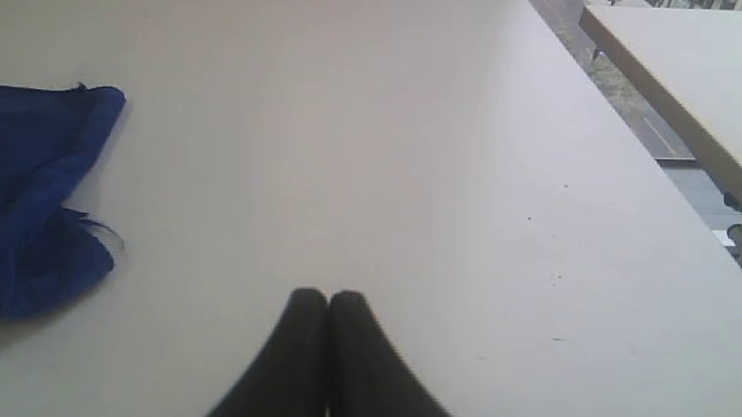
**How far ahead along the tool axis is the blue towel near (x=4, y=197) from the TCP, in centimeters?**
That'd be 24.8 cm.

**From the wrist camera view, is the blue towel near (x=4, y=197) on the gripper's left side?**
yes

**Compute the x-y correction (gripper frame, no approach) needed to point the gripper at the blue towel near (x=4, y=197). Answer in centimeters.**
Go 18.5 cm left and 7.5 cm down.

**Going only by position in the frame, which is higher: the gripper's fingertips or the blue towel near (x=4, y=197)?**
The blue towel near (x=4, y=197) is higher in the frame.

